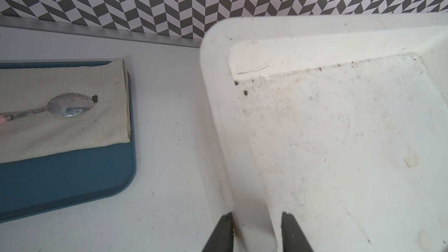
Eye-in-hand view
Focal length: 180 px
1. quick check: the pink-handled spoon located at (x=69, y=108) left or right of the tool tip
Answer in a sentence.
The pink-handled spoon located at (x=69, y=108) lies to the gripper's left.
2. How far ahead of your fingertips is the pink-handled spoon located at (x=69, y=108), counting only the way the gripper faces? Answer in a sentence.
Moving straight along its axis, the tool tip reaches the level of the pink-handled spoon located at (x=69, y=108) after 202 millimetres.
